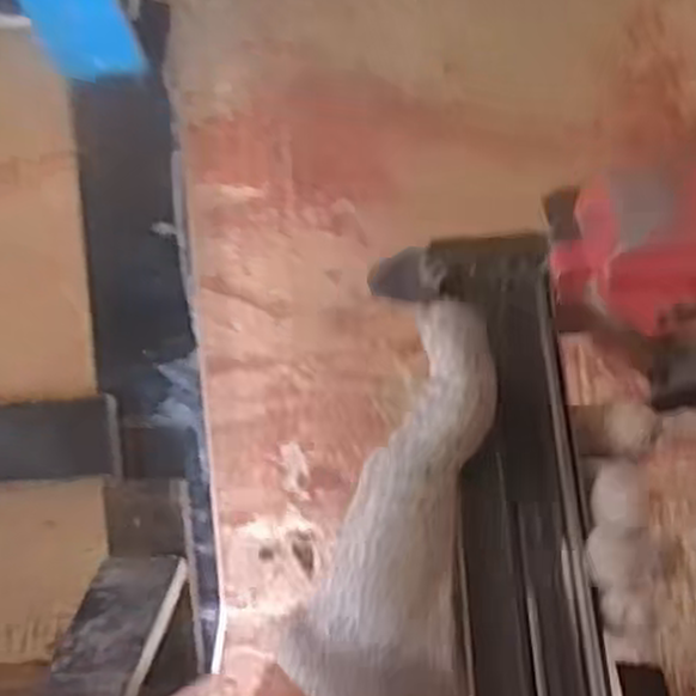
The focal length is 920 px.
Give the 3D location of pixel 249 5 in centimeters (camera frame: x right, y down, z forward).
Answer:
(-6.4, -24.6, 77.3)

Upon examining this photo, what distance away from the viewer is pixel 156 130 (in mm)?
775

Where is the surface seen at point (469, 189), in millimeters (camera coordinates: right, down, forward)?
(97, -116, 731)

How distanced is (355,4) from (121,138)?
202 millimetres

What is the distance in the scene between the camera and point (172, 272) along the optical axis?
2.567 feet

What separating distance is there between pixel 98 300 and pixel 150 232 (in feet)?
0.218

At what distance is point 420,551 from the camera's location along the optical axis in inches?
12.07

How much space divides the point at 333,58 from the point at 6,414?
0.364 m

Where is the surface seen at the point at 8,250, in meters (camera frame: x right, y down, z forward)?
(-0.254, -0.066, 0.811)

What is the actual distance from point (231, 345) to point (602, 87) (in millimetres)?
344

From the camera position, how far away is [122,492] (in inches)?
29.85

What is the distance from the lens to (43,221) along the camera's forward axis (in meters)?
0.809

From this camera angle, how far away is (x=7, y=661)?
0.789 metres

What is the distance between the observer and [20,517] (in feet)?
2.583

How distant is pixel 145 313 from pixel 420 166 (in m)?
0.243

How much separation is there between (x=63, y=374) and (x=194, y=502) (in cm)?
14.2

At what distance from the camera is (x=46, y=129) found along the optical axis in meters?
0.816

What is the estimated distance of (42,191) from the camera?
32.07 inches
